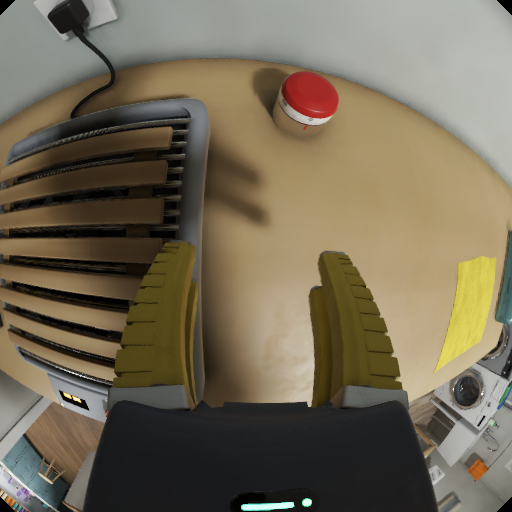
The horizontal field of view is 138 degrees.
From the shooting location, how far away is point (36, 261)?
0.486ft

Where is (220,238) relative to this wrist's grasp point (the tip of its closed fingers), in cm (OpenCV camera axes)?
(-3.8, -3.2, 7.4)

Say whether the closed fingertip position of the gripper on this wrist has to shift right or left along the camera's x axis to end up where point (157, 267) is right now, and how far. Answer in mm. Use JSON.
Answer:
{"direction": "left", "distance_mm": 52}

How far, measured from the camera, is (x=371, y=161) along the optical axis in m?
0.23

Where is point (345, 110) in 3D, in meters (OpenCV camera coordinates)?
(0.121, -0.197, 0.222)

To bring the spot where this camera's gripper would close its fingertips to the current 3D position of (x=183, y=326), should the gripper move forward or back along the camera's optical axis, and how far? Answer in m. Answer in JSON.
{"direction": "back", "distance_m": 0.063}

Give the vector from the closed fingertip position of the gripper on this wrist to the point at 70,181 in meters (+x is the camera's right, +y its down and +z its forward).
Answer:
(-0.171, -0.082, -0.013)

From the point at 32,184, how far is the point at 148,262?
177 mm

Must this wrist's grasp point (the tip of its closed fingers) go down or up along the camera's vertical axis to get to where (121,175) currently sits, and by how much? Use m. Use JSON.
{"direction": "up", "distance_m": 0.080}

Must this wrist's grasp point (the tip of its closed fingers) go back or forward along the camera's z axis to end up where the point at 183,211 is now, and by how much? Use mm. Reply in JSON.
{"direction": "forward", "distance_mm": 19}

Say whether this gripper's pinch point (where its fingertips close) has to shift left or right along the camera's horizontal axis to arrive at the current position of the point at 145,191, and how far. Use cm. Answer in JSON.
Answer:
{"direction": "left", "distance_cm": 9.1}

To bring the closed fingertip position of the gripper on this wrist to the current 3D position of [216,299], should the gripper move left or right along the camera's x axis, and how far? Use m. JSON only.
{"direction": "left", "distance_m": 0.043}

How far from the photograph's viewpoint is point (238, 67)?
0.20m

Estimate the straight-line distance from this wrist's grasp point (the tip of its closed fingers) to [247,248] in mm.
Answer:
82

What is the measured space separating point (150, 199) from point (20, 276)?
198 mm

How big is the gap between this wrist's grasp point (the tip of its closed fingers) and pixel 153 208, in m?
0.09

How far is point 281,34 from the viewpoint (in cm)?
15.2

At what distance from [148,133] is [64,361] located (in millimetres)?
253

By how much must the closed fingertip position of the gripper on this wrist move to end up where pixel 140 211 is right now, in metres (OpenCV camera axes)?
(-0.090, -0.049, 0.000)

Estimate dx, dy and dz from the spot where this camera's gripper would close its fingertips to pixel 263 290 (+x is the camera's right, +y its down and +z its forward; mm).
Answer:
(8, 24, 85)
